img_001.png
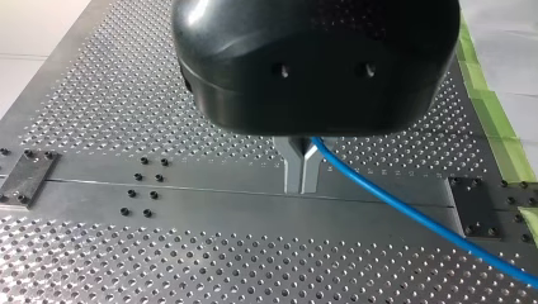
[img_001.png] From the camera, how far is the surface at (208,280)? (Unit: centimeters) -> 46.2
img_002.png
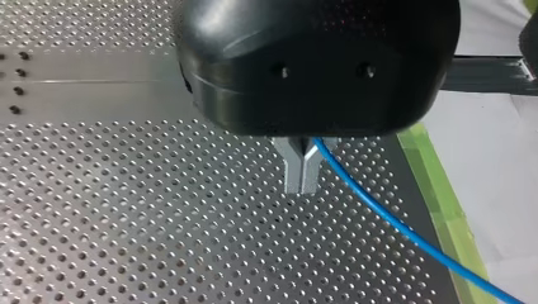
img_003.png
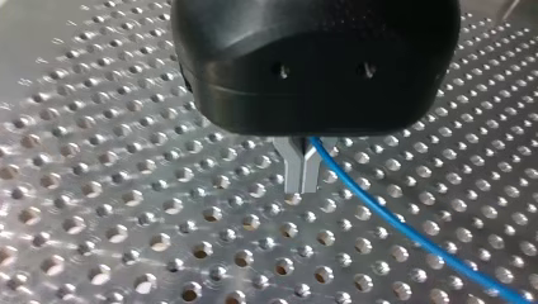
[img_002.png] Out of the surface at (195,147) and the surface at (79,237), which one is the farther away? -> surface at (195,147)
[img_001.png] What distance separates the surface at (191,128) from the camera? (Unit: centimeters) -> 62.4
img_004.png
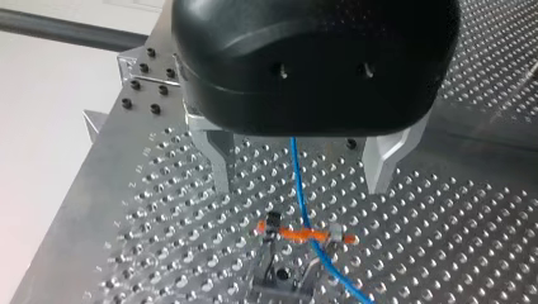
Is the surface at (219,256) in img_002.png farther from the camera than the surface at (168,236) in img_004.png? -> Yes
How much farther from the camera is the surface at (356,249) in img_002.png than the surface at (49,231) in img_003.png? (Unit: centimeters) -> 29.5
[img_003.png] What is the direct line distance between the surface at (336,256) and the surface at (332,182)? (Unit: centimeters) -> 4.5
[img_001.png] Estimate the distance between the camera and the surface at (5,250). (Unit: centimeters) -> 47.7
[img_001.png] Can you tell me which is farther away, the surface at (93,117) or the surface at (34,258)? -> surface at (93,117)
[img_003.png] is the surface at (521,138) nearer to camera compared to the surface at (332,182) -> No
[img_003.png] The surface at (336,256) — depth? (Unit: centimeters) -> 19.7
